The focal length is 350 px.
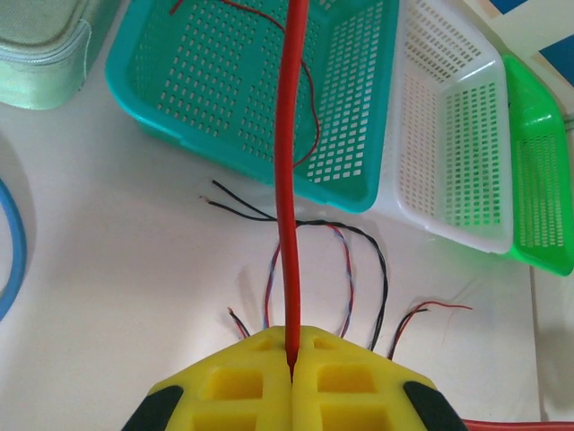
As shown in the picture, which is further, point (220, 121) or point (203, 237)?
point (220, 121)

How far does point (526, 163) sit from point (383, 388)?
857mm

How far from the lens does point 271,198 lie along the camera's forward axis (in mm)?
415

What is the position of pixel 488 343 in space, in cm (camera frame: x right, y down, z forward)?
(35.6, 22.7, 61.9)

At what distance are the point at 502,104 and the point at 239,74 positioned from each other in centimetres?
43.5

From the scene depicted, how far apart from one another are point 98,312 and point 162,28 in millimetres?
269

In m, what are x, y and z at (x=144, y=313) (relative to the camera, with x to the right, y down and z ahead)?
(-0.130, 0.090, 0.320)

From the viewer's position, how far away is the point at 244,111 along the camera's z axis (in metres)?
0.409

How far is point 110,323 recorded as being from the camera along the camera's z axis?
0.304 metres

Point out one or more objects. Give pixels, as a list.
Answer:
- red cable (289, 180)

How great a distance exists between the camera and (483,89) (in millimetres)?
592

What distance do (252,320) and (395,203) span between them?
0.653 ft

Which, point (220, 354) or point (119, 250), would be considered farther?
point (119, 250)

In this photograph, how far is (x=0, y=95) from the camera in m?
0.273

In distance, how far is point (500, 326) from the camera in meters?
0.651

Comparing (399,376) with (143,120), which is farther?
(143,120)

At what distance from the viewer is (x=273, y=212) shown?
41.4 cm

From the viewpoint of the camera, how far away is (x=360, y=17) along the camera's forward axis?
1.544 ft
